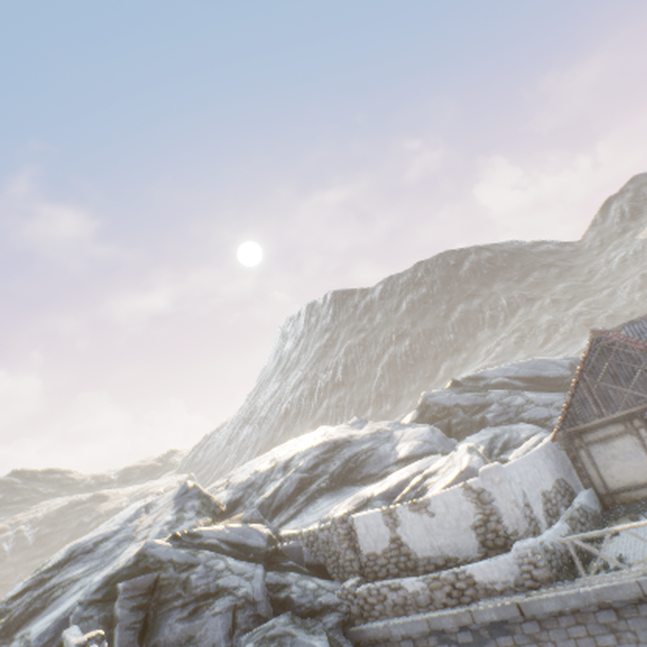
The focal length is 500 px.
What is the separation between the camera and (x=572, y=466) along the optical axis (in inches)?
774

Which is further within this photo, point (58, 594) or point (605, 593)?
point (58, 594)

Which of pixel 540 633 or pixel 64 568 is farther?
pixel 64 568

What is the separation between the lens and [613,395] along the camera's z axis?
18221 mm

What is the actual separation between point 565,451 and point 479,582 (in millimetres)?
6969

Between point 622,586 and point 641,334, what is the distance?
13920 mm

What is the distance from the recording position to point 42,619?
21.3 meters

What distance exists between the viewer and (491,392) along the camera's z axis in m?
38.1

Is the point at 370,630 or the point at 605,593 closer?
the point at 605,593

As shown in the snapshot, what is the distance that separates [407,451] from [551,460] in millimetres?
12379

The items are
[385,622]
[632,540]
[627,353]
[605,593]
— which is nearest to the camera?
[605,593]

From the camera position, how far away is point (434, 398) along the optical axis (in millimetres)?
39427

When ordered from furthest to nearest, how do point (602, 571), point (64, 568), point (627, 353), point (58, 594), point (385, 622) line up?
point (64, 568), point (58, 594), point (627, 353), point (385, 622), point (602, 571)

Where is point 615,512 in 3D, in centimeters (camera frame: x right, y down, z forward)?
(1002, 642, 1797)

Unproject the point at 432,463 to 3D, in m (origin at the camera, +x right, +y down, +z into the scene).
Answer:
(5.65, 7.20, 26.79)

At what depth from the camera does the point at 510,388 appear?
38.4 meters

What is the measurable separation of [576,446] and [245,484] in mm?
19475

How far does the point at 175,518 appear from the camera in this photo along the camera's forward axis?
24196mm

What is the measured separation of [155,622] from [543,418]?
25.7 m

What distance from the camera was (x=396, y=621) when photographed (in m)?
16.5

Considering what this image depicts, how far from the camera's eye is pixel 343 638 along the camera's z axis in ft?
56.2

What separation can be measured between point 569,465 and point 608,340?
499 cm

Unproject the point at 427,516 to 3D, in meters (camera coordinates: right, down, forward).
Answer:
(3.45, 6.34, 17.26)
